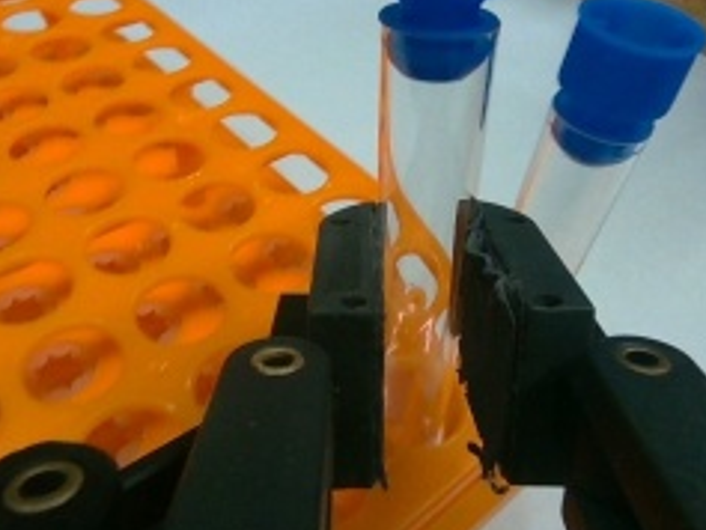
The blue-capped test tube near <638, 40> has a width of 1.4 cm.
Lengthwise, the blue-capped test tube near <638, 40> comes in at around 3.3 cm.
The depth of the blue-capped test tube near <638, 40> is 8.1 cm.
